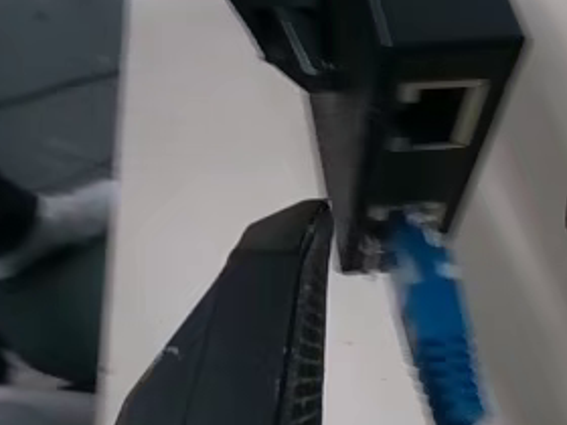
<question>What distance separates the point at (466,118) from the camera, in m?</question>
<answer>0.107 metres</answer>
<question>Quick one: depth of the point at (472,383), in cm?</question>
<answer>11.7 centimetres</answer>
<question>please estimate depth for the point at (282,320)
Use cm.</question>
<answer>7.1 centimetres</answer>
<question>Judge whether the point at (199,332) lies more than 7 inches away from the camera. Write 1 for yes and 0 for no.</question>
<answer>0</answer>
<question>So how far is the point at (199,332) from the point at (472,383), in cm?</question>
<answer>5.9 centimetres</answer>
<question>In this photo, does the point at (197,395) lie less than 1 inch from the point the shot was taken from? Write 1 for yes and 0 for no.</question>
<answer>0</answer>
